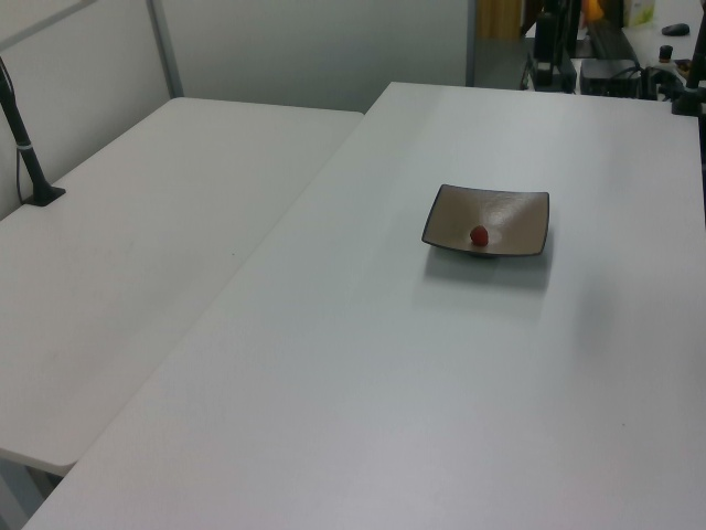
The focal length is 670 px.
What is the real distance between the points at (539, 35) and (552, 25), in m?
0.020
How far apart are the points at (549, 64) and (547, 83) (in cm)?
2.7
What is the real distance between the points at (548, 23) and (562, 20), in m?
0.049
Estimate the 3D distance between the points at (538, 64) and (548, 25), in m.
0.059
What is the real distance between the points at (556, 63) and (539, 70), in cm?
10.3
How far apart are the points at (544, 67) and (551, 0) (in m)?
0.090
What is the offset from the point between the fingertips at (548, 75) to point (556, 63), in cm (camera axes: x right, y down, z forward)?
2.0, -2.7, 2.8
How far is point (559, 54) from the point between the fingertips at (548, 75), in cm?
4.8
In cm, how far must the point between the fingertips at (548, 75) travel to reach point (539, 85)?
5.0
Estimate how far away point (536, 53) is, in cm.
92.6
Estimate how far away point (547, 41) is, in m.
0.913
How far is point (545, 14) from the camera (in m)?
0.926
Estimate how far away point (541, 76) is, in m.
0.958
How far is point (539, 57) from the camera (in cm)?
92.8
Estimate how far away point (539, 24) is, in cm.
90.8
